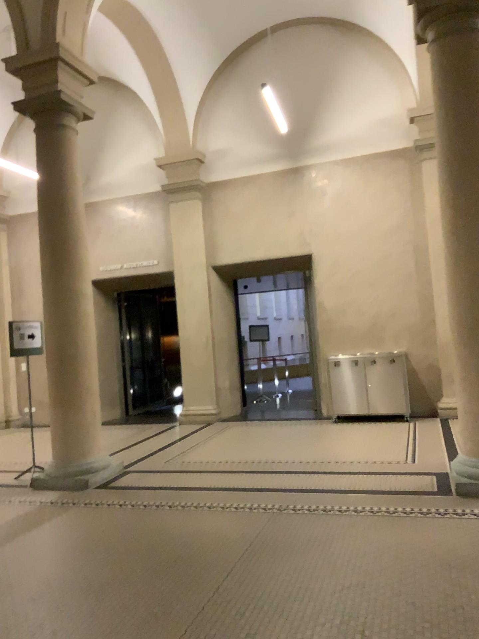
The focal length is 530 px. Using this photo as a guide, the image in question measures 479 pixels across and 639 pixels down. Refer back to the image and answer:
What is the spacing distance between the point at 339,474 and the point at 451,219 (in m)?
2.52

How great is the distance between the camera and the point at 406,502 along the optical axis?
430cm

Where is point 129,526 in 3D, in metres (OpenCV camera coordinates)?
(-0.86, 1.70, 4.23)

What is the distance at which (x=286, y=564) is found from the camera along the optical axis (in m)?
3.32

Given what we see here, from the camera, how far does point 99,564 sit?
3561 millimetres

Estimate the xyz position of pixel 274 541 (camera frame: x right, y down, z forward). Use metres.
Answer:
(0.25, 1.58, 3.68)

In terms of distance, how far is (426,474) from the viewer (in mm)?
4793

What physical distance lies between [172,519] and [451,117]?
163 inches

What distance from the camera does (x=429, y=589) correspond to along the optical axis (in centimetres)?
292

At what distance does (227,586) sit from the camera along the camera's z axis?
10.2 feet

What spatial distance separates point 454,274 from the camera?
476 cm

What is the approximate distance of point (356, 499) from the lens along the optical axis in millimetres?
4434

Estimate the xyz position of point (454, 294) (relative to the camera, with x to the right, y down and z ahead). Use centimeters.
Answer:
(194, -16, 481)

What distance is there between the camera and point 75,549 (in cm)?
385

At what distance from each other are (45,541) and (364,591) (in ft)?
7.98
